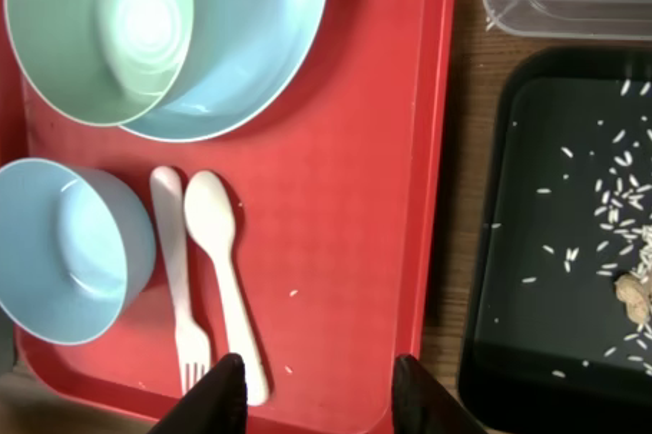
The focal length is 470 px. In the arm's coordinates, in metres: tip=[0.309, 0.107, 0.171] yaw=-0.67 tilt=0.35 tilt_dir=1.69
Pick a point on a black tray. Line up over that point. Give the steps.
Black tray: pixel (546, 325)
Going straight down, the gripper lands at: (399, 212)
Error right in the image ≈ 0.082 m
Error up in the image ≈ -0.059 m
Image right, in the arm's axes = (cos(yaw), sin(yaw)) = (cos(-0.67), sin(-0.67)) = (0.784, -0.621)
Image up, in the arm's axes = (-sin(yaw), cos(yaw)) = (0.621, 0.784)
Move = error right * image right + error up * image up = 0.082 * (0.784, -0.621) + (-0.059) * (0.621, 0.784) = (0.028, -0.097) m
Target = tip + move = (0.309, 0.107) + (0.028, -0.097) = (0.337, 0.010) m
Length of the move = sqrt(0.028^2 + (-0.097)^2) = 0.101 m
Lined up before moving (within 0.02 m)? 0.101 >= 0.02, so no
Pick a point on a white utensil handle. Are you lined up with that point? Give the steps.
White utensil handle: pixel (241, 341)
Going straight down, the gripper lands at: (399, 212)
Error right in the image ≈ -0.100 m
Error up in the image ≈ -0.092 m
Image right, in the arm's axes = (cos(yaw), sin(yaw)) = (cos(-0.67), sin(-0.67)) = (0.784, -0.621)
Image up, in the arm's axes = (-sin(yaw), cos(yaw)) = (0.621, 0.784)
Move = error right * image right + error up * image up = -0.100 * (0.784, -0.621) + (-0.092) * (0.621, 0.784) = (-0.136, -0.010) m
Target = tip + move = (0.309, 0.107) + (-0.136, -0.010) = (0.173, 0.097) m
Length of the move = sqrt((-0.136)^2 + (-0.010)^2) = 0.136 m
Lined up (within 0.02 m)? 0.136 >= 0.02, so no
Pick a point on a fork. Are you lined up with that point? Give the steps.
Fork: pixel (194, 344)
Going straight down, the gripper lands at: (399, 212)
Error right in the image ≈ -0.135 m
Error up in the image ≈ -0.100 m
Image right, in the arm's axes = (cos(yaw), sin(yaw)) = (cos(-0.67), sin(-0.67)) = (0.784, -0.621)
Image up, in the arm's axes = (-sin(yaw), cos(yaw)) = (0.621, 0.784)
Move = error right * image right + error up * image up = -0.135 * (0.784, -0.621) + (-0.100) * (0.621, 0.784) = (-0.168, 0.005) m
Target = tip + move = (0.309, 0.107) + (-0.168, 0.005) = (0.141, 0.112) m
Length of the move = sqrt((-0.168)^2 + 0.005^2) = 0.168 m
Lined up (within 0.02 m)? 0.168 >= 0.02, so no
